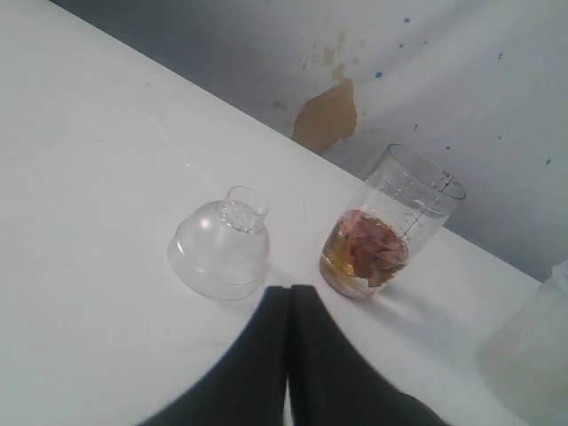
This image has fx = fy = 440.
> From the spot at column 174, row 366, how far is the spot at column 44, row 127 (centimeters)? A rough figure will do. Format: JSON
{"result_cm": 29}
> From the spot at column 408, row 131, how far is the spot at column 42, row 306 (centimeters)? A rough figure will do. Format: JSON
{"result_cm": 71}
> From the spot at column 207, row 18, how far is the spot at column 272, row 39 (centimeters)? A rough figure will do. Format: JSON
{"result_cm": 13}
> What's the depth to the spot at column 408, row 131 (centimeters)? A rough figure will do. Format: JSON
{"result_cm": 84}
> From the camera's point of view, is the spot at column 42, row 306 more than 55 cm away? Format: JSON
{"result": false}
